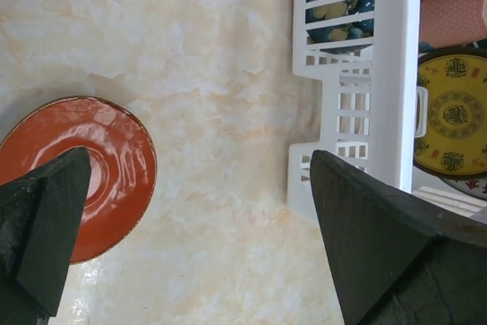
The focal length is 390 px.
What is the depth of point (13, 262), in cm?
9.0
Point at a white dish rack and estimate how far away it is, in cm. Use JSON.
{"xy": [368, 76], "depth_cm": 31.5}
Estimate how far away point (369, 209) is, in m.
0.096
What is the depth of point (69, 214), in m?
0.126
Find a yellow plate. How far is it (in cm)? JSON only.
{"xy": [484, 97], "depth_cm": 42.5}
